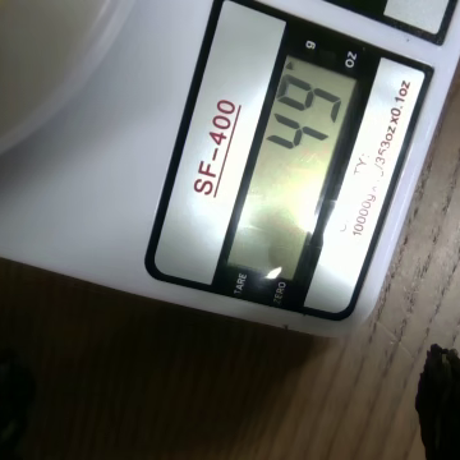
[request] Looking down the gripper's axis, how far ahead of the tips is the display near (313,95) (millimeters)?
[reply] Only counting the approach direction, the display near (313,95) is forward of the fingertip plane by 33 mm.
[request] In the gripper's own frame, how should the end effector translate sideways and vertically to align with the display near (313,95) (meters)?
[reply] To center the display near (313,95) on the tool axis, the gripper moves 0.021 m to the right and 0.058 m up.
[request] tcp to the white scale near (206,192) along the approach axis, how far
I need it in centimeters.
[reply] The approach depth from the fingertips to the white scale near (206,192) is about 2.3 cm.
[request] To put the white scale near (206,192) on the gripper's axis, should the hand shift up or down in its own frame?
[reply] For pointing at the white scale near (206,192), the required vertical shift in the gripper's own frame is up.
